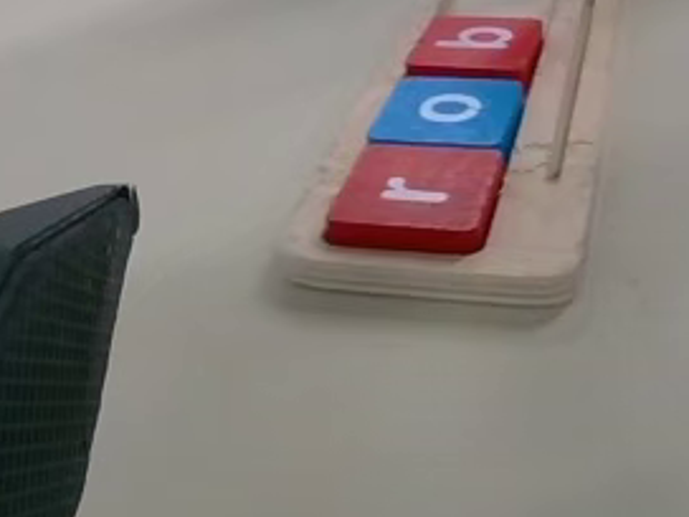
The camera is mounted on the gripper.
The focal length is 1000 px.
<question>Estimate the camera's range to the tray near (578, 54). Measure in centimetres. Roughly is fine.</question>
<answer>It's 24 centimetres away.</answer>
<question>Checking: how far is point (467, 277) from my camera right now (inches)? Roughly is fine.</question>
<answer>Maybe 7 inches.</answer>
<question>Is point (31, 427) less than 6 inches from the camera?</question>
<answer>Yes.</answer>
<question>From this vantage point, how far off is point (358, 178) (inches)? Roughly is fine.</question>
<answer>Its depth is about 8 inches.</answer>
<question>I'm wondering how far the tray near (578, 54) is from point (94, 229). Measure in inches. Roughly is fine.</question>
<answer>About 7 inches apart.</answer>
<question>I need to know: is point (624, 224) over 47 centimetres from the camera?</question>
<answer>No.</answer>
